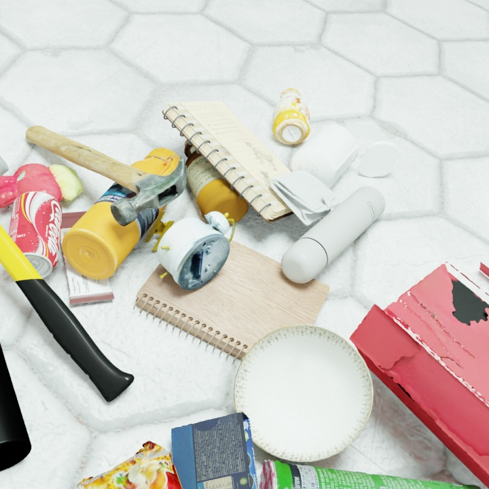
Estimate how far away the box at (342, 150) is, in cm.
98.1
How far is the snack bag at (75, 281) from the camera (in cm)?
81.9
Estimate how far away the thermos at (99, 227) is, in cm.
83.6
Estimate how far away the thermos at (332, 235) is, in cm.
87.1
